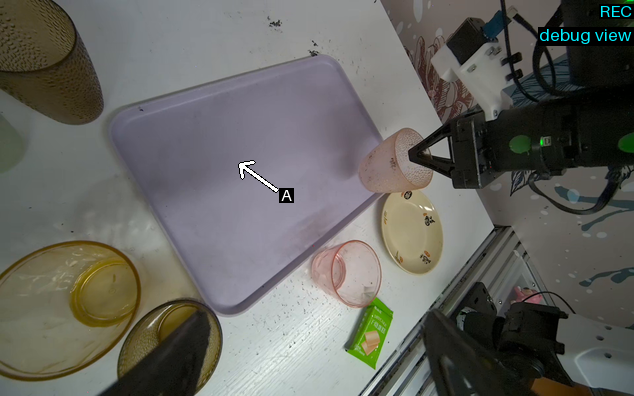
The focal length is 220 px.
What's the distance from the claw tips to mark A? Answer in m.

About 0.264 metres.

